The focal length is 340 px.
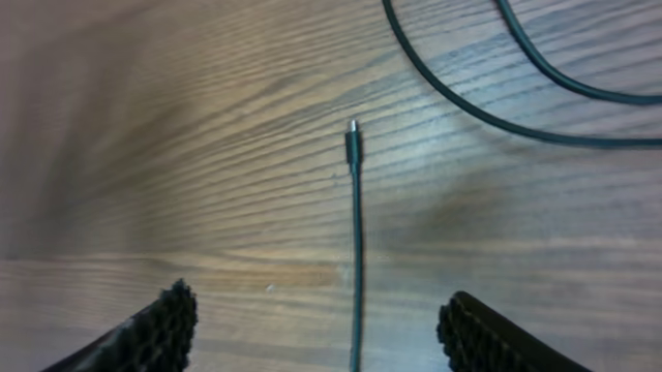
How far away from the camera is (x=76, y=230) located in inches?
12.80

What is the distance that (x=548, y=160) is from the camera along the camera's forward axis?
0.178m

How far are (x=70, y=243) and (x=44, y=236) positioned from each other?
0.042 metres

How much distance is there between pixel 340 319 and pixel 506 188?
0.134 m

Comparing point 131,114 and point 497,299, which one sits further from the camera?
point 131,114

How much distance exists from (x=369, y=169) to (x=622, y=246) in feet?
0.449

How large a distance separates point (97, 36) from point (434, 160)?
1.017 ft

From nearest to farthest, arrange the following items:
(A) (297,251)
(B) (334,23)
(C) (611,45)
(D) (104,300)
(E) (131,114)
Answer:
(C) (611,45), (B) (334,23), (A) (297,251), (E) (131,114), (D) (104,300)

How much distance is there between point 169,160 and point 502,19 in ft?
0.834

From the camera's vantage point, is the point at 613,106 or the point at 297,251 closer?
the point at 613,106

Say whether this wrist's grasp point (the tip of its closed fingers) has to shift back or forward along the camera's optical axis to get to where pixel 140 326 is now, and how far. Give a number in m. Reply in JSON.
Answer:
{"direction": "back", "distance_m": 0.026}

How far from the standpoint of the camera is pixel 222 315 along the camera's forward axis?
0.264 m

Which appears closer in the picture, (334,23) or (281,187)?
(334,23)

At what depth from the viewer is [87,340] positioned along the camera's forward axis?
32.9cm

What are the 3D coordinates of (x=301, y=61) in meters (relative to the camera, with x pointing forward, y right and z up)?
(0.226, -0.018, 0.083)

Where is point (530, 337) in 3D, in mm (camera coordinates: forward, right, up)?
(68, 41, -31)

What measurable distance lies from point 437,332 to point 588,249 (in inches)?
3.71

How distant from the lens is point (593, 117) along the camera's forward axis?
169 millimetres

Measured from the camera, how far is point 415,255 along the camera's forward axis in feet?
0.678

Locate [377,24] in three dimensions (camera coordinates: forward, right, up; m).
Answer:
(0.206, 0.030, 0.099)

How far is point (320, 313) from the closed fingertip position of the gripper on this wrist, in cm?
14.9

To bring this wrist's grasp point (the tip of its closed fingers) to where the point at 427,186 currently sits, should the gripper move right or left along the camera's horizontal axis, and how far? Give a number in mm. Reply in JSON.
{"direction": "right", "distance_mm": 60}

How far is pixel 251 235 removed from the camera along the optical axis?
250 millimetres

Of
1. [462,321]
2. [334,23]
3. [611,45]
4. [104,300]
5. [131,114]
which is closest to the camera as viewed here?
[462,321]

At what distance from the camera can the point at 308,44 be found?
0.734ft

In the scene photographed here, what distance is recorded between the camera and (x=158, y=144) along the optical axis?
278mm

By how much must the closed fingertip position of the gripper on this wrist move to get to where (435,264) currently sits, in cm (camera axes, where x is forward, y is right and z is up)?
(10.8, 6.5, -1.3)
